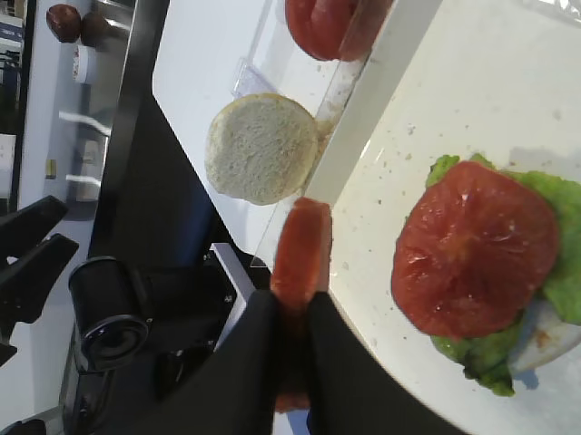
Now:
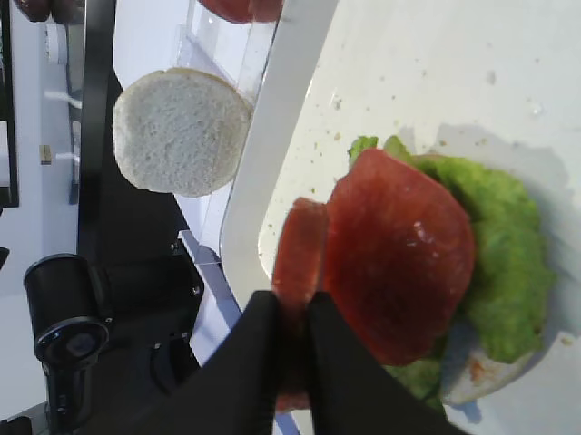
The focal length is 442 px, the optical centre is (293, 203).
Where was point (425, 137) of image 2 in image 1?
[496, 159]
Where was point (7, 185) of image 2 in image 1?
[6, 197]
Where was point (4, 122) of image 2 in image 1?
[13, 136]
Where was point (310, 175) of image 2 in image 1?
[377, 189]
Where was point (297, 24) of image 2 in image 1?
[381, 65]
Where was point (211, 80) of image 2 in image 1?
[294, 105]
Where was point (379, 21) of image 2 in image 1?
[456, 67]
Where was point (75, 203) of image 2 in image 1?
[90, 218]
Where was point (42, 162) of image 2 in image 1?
[47, 176]
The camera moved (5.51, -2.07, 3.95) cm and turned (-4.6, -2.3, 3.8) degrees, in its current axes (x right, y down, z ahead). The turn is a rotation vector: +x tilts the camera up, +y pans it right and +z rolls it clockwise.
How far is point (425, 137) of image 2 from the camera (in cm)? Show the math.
Match in image 1: (496, 159)
Lens distortion: small
With the camera's turn undone = (496, 159) rotated by (4.6, 2.3, -3.8) degrees = (516, 107)
Shift in x = 516 - 425 = 91 px
Pixels from centre = 516 - 293 = 223 px
Depth = (focal length · move right - pixels from centre · move ahead) / shift = (442 · 5.51 - 223 · 3.95) / 91 = (2435.42 - 880.85) / 91 = 1554.57 / 91 = 17.1 cm
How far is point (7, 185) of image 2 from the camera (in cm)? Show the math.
Match in image 1: (6, 197)
Lens distortion: small
With the camera's turn undone = (6, 197) rotated by (4.6, 2.3, -3.8) degrees = (29, 180)
Shift in x = 29 - 7 = 22 px
Pixels from centre = 29 - 293 = -264 px
Depth = (focal length · move right - pixels from centre · move ahead) / shift = (442 · 5.51 - (-264) · 3.95) / 22 = (2435.42 - (-1042.8)) / 22 = 3478.22 / 22 = 158.1 cm
